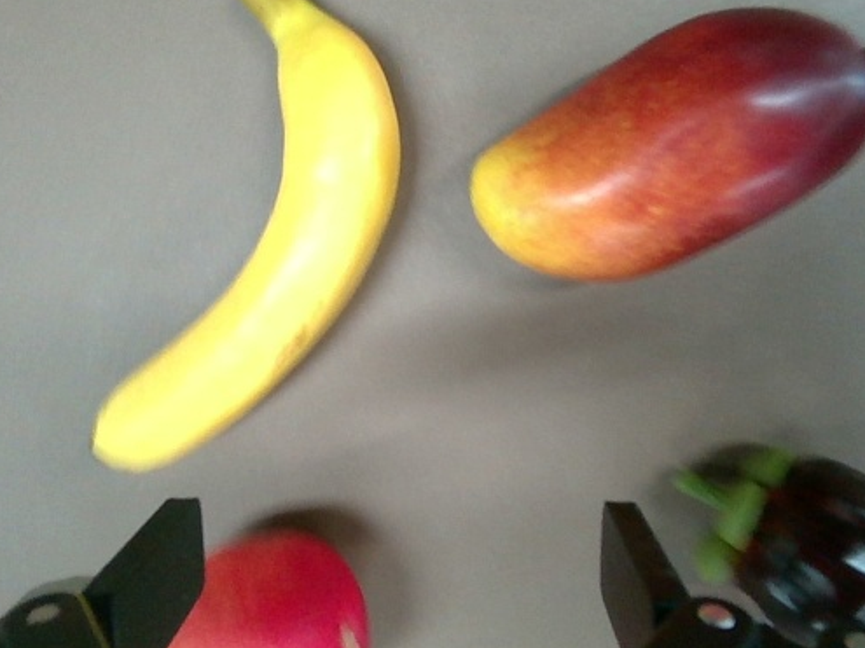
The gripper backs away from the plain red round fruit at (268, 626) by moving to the right.
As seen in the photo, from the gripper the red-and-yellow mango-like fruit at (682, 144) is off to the right.
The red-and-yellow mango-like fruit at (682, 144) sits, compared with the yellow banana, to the right in the photo.
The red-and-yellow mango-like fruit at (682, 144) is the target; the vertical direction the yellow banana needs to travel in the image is up.
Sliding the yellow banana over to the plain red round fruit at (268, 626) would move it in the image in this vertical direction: down.
